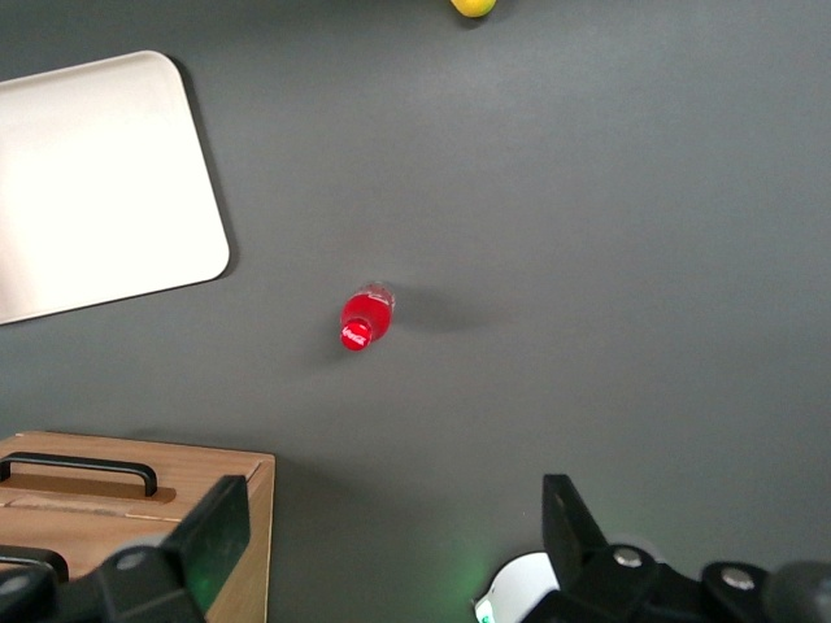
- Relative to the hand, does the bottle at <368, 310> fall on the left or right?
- Left
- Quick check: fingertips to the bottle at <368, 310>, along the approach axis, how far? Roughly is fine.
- 36 cm
